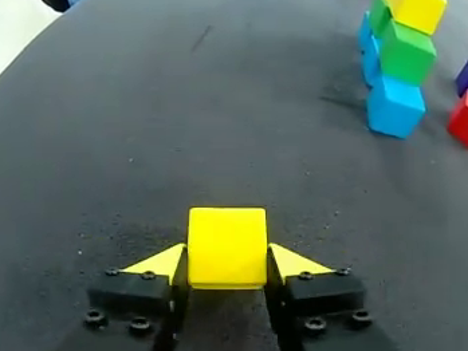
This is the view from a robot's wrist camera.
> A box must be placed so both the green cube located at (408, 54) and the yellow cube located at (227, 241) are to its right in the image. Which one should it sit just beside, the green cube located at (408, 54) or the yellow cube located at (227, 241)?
The yellow cube.
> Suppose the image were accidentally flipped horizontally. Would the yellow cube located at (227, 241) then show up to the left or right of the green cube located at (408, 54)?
Right.
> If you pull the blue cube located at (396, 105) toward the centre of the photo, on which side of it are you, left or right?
Left.
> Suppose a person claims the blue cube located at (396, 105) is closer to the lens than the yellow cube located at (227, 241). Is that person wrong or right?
Wrong.
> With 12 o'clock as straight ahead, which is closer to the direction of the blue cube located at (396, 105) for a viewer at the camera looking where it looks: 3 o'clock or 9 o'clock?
3 o'clock.
